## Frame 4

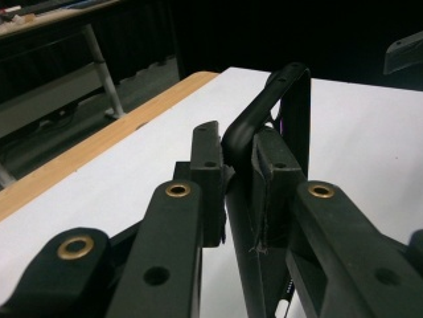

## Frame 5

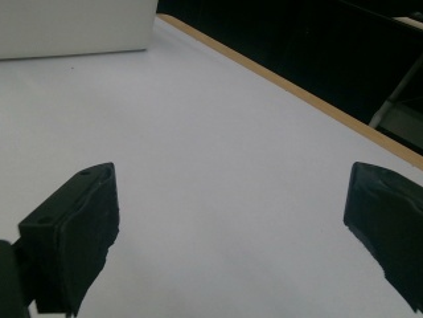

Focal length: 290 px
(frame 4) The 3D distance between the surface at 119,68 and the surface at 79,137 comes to 77 cm.
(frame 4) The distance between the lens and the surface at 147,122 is 53 cm.
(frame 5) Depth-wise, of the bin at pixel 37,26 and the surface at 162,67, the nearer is the bin at pixel 37,26.
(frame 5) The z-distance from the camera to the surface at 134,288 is 16 cm.
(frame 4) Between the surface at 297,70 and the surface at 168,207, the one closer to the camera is the surface at 168,207.
